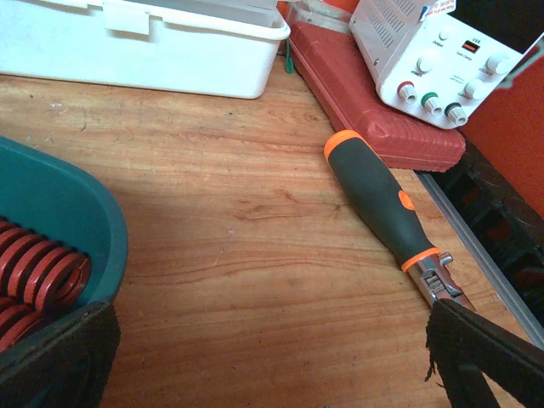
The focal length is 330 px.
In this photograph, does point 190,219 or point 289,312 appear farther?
point 190,219

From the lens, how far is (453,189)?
1.085 feet

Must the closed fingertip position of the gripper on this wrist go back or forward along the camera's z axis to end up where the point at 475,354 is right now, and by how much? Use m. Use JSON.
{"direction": "back", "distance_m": 0.023}

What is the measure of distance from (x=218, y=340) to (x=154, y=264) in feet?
0.181

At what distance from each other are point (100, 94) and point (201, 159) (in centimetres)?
10.9

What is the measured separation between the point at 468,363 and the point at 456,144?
0.911ft

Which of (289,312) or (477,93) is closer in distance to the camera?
(289,312)

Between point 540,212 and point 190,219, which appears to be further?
point 540,212

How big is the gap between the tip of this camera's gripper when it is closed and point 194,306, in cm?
9.0

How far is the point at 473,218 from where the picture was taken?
309 millimetres

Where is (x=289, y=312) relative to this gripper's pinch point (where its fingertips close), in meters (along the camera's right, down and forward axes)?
(0.010, 0.029, 0.089)

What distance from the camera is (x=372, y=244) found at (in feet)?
0.779

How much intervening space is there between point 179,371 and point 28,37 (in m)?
0.257

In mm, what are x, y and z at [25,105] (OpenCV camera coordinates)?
(-182, -72, 244)

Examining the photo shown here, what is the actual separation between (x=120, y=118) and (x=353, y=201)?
0.634ft

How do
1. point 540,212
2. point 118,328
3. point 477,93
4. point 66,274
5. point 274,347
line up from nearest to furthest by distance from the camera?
point 118,328 → point 66,274 → point 274,347 → point 477,93 → point 540,212

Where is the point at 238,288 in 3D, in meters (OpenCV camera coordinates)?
(-0.017, 0.049, 0.187)

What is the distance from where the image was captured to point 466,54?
0.842 feet

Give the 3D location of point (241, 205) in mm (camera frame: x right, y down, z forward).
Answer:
(-19, 2, 232)

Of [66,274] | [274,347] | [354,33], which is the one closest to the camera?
[66,274]

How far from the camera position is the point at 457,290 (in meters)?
0.199

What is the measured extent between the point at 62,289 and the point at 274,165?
0.564 feet

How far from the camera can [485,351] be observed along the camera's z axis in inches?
2.74

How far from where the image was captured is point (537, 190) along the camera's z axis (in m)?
0.299

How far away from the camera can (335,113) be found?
314mm

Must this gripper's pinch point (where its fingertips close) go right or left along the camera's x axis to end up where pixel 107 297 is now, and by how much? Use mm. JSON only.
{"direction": "left", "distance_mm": 51}

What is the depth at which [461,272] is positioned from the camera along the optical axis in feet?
0.792
